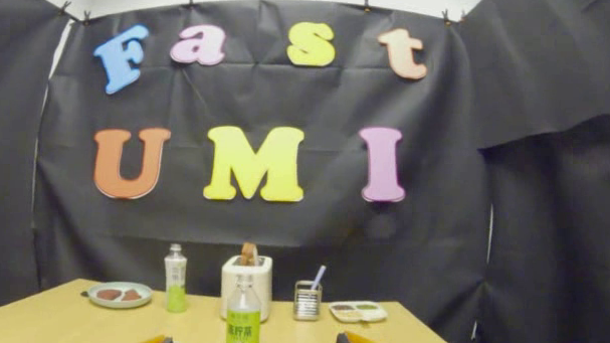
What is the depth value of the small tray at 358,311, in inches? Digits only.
33.5
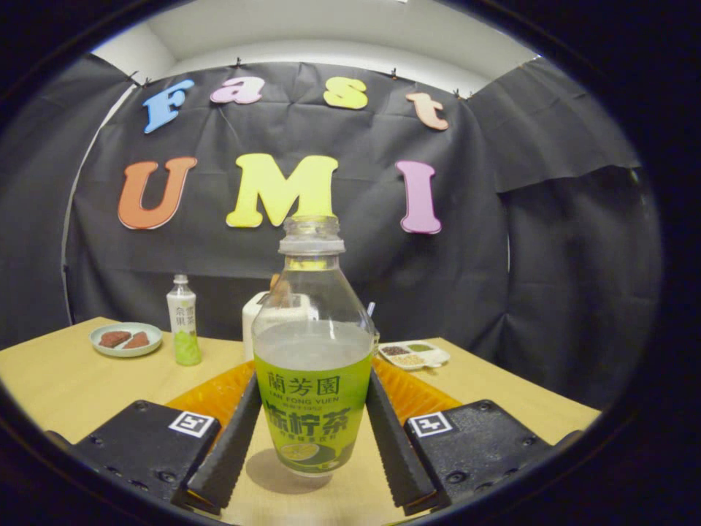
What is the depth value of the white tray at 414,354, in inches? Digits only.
21.7
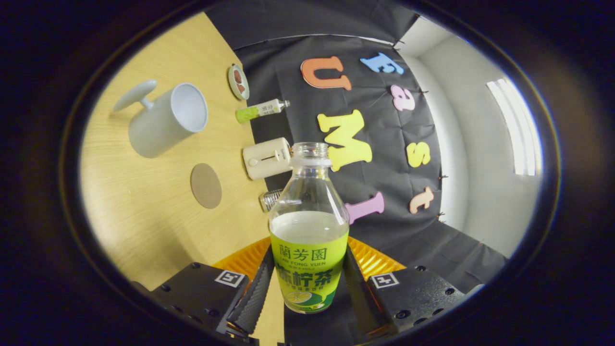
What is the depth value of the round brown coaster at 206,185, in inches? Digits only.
12.0
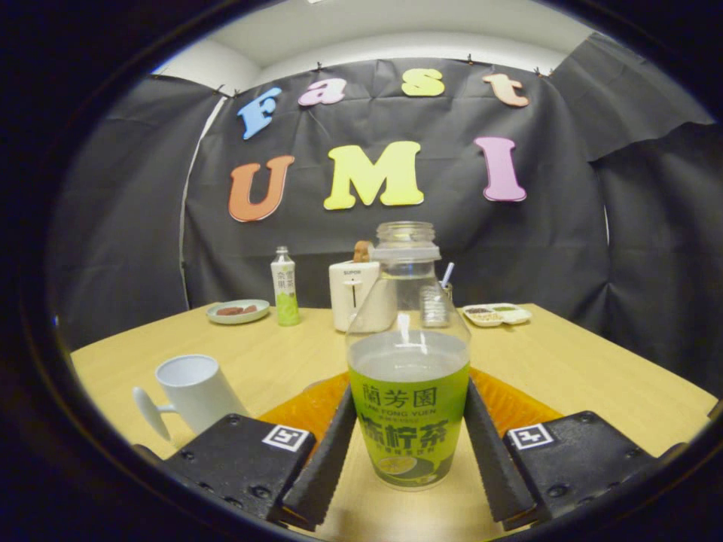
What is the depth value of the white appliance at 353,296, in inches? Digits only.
19.0
